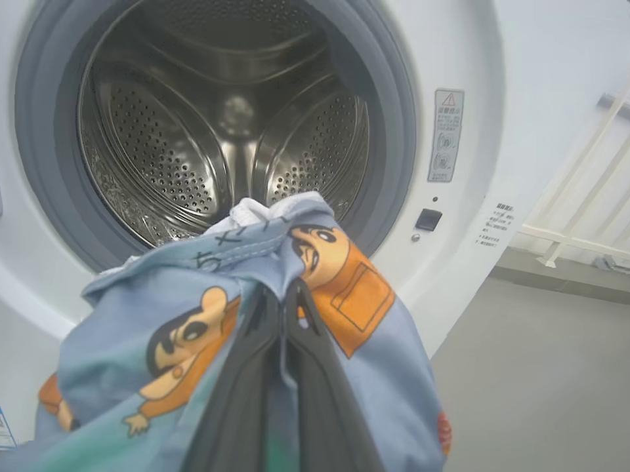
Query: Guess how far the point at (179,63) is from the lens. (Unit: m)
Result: 0.521 m, roughly.
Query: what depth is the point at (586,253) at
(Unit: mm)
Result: That's 1659 mm.
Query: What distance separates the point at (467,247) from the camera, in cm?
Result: Its depth is about 34.7 cm.
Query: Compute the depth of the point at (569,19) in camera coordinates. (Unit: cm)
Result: That's 25.7 cm.
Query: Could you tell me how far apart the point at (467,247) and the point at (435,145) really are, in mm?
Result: Estimated: 116 mm.
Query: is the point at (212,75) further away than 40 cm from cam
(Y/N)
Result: Y
